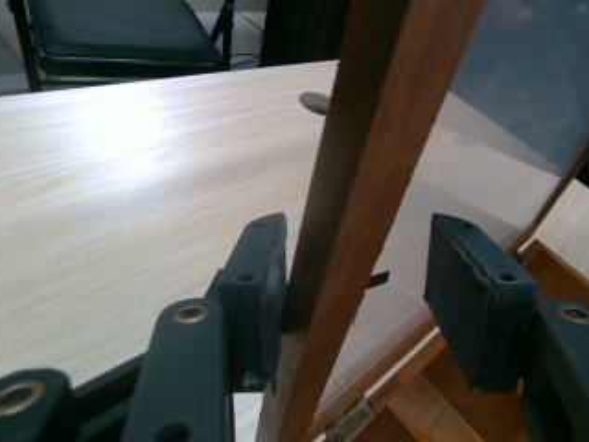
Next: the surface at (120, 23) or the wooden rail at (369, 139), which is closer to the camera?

The wooden rail at (369, 139)

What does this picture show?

A dark two-fingered gripper is positioned around the wooden edge of an open, clear-paned lid on a wooden box, with a pale wood-grain table and a black chair behind it.

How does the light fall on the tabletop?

A bright, washed-out glare shows on the left part of the tabletop.

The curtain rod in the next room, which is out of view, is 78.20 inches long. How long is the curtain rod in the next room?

The curtain rod is 78.20 inches long.

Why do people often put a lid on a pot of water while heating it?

A lid traps heat and steam, so the water boils sooner.

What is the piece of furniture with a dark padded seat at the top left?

A chair

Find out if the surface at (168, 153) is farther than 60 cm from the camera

Nope

